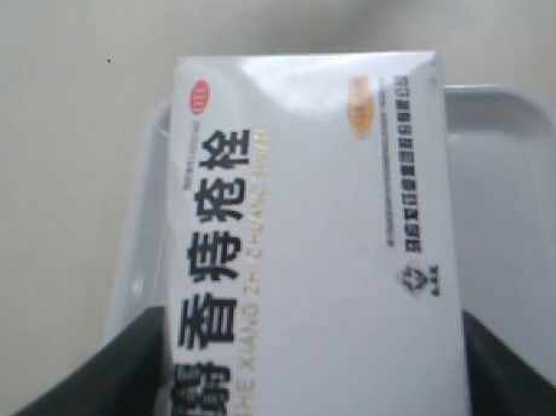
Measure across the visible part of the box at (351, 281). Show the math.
Real size ≈ 4.8 cm
Endpoints: (166, 281), (457, 281)
Apparent size = 457 − 166 = 291 px
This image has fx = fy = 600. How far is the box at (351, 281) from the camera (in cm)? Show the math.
Distance = focal length × real size / apparent size = 600 × 4.8 / 291 = 9.9 cm
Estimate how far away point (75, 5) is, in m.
0.325
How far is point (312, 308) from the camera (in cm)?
9.7
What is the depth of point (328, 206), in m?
0.103
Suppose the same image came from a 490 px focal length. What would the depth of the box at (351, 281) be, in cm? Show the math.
Distance = focal length × real size / apparent size = 490 × 4.8 / 291 = 8.1 cm
